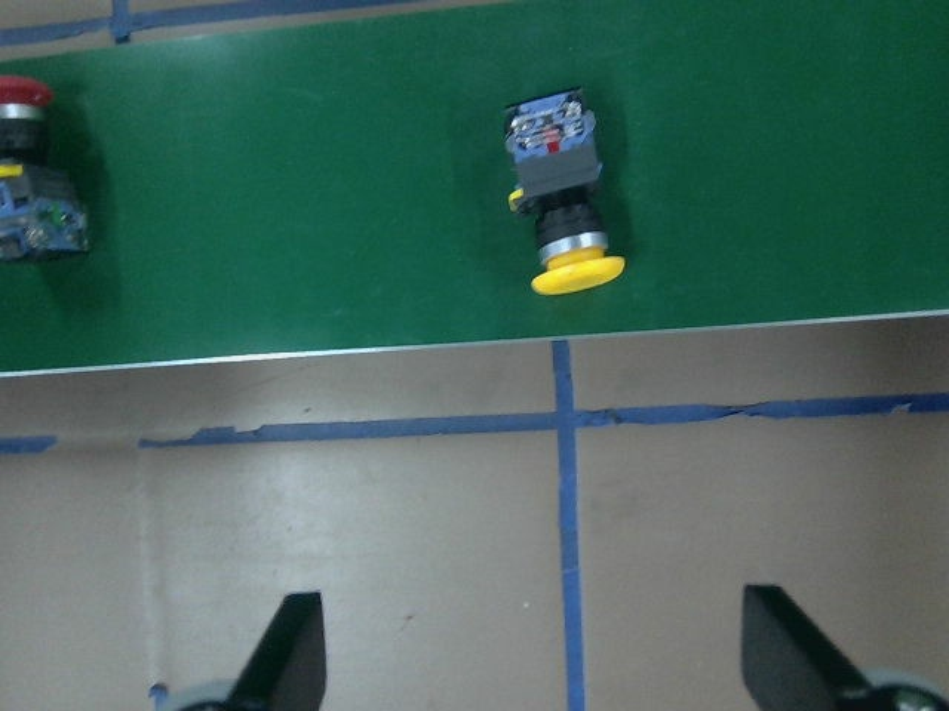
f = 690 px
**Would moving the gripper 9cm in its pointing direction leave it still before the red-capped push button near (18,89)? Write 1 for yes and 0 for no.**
1

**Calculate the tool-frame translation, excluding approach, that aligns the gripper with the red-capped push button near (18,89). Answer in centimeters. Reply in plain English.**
The sideways and vertical offset from the gripper's axis to the red-capped push button near (18,89) is 21.6cm left and 16.1cm up.

